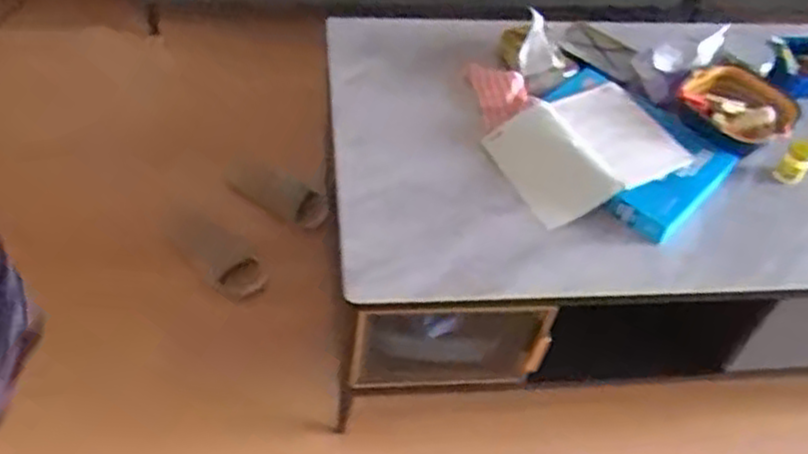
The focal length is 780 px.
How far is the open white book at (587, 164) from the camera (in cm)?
126.5
